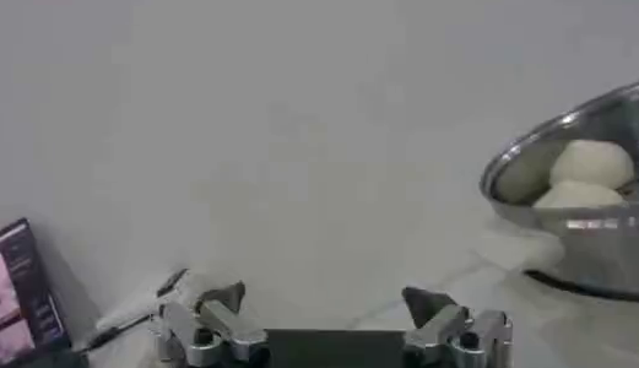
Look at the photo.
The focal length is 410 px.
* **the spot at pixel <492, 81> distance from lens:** 25.2 inches
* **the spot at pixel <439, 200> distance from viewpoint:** 26.9 inches
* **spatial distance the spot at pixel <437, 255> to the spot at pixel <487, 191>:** 13.1 inches
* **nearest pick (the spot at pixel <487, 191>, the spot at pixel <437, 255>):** the spot at pixel <487, 191>
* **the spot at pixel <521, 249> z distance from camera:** 12.3 inches
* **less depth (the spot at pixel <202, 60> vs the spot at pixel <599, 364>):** the spot at pixel <599, 364>
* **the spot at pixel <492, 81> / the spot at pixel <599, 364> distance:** 16.8 inches
